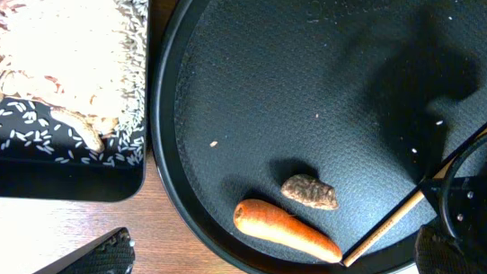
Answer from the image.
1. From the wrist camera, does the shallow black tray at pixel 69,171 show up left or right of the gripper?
left
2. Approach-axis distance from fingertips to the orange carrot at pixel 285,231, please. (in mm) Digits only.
142
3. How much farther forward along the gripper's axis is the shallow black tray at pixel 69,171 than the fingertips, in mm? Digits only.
131
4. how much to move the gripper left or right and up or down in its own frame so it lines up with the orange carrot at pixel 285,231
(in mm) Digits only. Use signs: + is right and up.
[9, -131]
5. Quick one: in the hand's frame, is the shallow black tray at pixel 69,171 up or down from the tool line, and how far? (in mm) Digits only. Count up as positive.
-56
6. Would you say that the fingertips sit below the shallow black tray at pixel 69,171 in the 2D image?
yes
